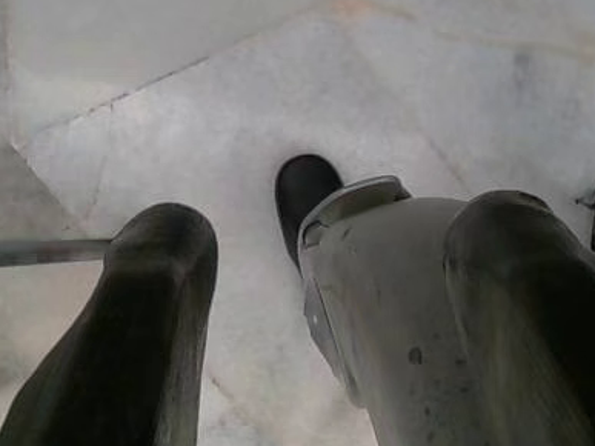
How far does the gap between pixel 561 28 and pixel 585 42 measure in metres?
0.026

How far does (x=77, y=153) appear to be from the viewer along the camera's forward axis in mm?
576

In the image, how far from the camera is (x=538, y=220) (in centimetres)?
8.9

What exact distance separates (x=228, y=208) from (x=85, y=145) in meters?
0.148

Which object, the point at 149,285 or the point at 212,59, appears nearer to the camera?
the point at 149,285

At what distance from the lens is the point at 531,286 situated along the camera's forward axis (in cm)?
7.6

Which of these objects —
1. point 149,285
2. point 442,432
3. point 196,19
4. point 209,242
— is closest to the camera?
point 149,285

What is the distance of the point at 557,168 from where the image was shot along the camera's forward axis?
0.597 m

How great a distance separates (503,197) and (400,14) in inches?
20.23

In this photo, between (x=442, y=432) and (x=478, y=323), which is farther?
(x=442, y=432)

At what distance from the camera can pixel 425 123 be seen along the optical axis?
0.586 m

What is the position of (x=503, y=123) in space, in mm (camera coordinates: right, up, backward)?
(198, 96, -590)

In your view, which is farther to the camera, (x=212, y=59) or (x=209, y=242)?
(x=212, y=59)

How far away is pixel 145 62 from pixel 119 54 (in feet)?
0.083

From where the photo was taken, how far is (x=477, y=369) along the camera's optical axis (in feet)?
0.305

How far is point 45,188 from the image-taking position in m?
0.578

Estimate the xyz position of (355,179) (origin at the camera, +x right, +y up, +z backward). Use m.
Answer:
(0.056, 0.042, -0.589)

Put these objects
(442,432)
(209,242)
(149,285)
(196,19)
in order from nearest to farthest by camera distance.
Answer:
(149,285), (209,242), (442,432), (196,19)

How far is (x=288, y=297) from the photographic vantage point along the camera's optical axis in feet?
1.968

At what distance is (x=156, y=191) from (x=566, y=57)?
1.359 feet

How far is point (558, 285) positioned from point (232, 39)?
0.534 metres

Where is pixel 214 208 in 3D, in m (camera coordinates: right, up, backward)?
(-0.079, 0.014, -0.586)

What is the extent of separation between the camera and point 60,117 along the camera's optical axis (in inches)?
22.47
